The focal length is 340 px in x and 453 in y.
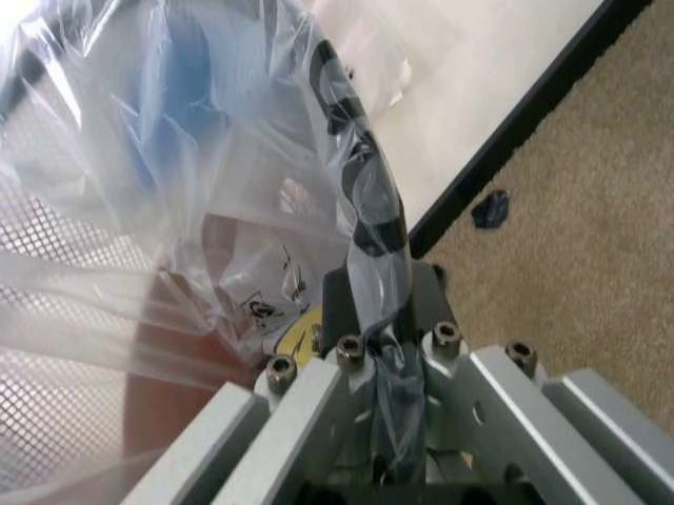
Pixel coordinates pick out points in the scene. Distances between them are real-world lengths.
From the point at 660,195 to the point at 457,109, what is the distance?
234 mm

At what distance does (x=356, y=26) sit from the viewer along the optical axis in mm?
372

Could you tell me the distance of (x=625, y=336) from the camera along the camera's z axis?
363 mm

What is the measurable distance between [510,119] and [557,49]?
0.081 metres

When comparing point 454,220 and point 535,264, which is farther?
point 454,220

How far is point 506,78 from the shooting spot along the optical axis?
0.450 meters

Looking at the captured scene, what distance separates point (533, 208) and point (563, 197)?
0.038 meters

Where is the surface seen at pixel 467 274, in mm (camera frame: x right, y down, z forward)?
(207, 23, 529)

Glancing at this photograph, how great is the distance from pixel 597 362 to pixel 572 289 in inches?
2.72

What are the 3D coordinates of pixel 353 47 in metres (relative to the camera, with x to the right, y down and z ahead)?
(0.022, -0.174, 0.383)

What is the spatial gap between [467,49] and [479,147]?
4.73 inches

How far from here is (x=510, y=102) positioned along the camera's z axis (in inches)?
18.54

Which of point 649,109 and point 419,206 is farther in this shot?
point 419,206

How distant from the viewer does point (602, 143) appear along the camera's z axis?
426mm

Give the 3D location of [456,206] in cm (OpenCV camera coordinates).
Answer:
(19.8, -5.8, 55.0)

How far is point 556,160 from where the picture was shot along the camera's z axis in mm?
464

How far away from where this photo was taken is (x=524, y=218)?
48.1cm

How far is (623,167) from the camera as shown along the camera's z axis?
403 mm

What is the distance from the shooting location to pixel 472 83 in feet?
1.463

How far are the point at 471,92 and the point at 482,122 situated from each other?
0.149 ft

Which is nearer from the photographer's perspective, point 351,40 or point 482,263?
point 351,40
